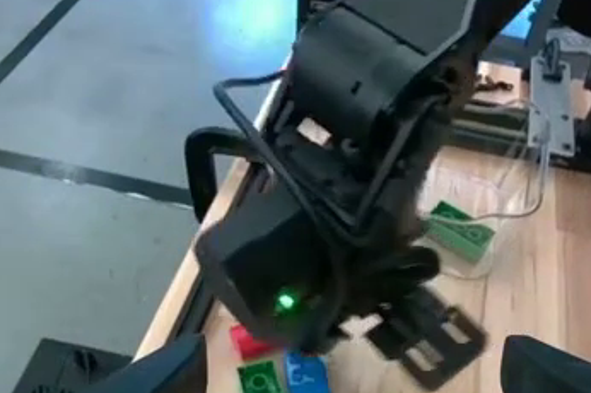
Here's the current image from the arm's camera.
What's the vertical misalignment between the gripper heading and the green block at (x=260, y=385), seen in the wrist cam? A correction of 19.2 centimetres down.
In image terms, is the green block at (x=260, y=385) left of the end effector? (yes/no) yes
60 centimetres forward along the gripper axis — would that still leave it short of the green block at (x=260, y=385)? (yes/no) no
